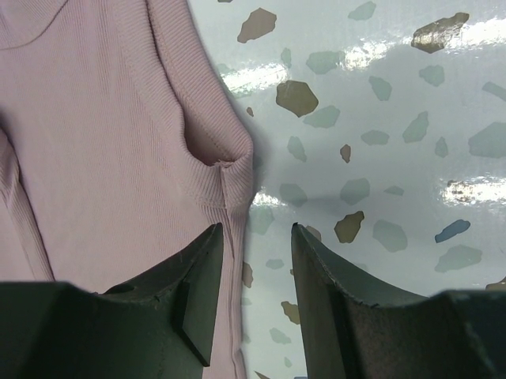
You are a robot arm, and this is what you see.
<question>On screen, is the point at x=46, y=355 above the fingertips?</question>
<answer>no</answer>
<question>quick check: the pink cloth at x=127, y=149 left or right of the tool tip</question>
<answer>left</answer>
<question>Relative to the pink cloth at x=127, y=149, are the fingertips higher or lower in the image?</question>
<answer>lower</answer>
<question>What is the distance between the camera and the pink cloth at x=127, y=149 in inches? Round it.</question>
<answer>8</answer>
